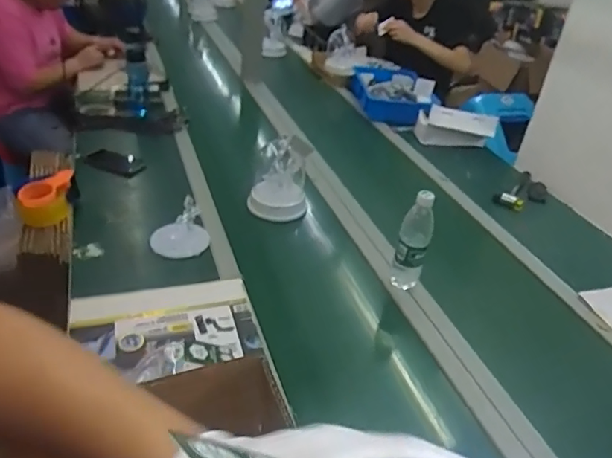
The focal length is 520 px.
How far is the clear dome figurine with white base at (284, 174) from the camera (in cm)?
132.7
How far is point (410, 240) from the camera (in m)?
1.055
